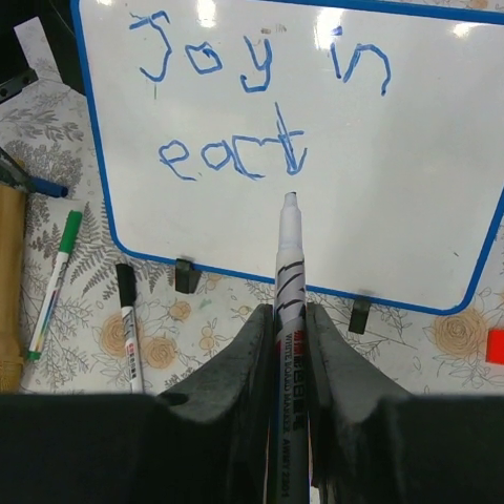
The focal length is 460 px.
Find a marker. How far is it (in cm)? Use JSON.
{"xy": [72, 225], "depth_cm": 43.4}
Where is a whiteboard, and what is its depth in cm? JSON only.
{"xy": [360, 104], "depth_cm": 28.7}
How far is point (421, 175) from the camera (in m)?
0.300
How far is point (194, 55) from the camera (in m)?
0.299
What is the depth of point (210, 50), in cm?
29.5
